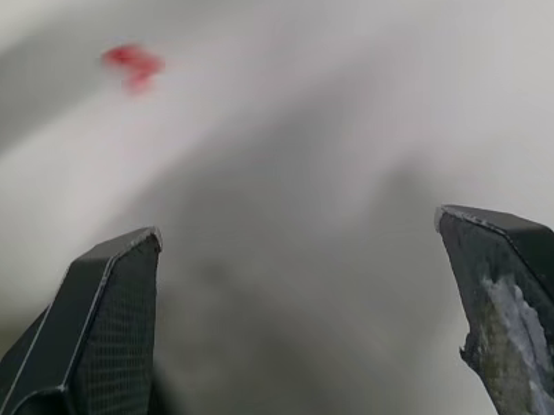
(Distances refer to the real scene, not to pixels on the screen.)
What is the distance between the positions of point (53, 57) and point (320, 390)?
9.6 centimetres

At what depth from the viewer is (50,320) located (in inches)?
2.75

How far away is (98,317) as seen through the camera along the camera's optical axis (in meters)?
0.070

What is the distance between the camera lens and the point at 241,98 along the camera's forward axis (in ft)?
0.417

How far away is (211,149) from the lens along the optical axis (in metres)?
0.123

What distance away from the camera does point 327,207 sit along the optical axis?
124mm

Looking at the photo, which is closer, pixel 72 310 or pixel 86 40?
pixel 72 310

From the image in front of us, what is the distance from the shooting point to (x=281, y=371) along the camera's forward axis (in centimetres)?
11.1

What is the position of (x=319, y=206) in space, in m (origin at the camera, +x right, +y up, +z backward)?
(0.009, 0.000, -0.123)

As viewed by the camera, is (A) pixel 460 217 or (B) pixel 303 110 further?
(B) pixel 303 110

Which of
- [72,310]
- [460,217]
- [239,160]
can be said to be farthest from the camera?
[239,160]

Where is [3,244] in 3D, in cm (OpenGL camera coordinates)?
(-5.8, -0.8, -11.2)

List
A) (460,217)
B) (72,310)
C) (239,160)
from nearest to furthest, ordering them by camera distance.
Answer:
(72,310), (460,217), (239,160)

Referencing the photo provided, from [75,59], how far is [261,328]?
7.5cm

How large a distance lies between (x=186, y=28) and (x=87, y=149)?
3.8 cm

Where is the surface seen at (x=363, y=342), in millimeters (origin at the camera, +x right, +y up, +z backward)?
(18, -28, -114)

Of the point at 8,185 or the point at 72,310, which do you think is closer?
the point at 72,310

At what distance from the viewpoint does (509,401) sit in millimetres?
81

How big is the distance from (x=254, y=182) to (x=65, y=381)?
2.72 inches

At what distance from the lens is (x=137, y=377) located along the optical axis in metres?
0.083

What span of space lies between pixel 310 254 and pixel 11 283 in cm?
6.3

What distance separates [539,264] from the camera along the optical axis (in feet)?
0.244
